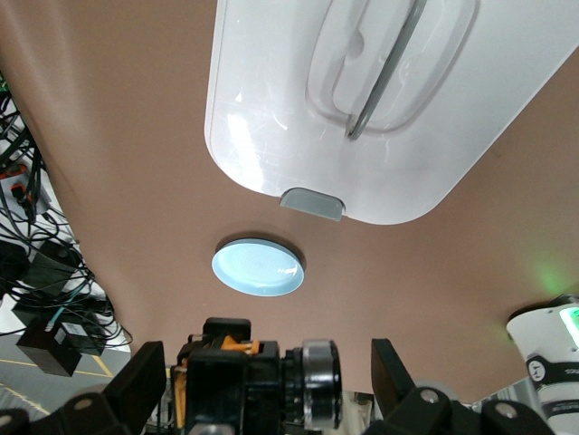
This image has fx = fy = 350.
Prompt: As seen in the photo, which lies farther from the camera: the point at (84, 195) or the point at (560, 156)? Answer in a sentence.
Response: I think the point at (84, 195).

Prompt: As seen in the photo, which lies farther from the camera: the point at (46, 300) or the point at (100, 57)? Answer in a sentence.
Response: I think the point at (46, 300).

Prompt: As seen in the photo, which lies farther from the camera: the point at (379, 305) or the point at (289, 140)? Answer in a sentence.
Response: I think the point at (379, 305).

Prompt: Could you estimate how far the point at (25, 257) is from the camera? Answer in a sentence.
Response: It's 77.9 cm away.

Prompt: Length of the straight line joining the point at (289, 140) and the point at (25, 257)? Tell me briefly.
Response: Approximately 77.6 cm.

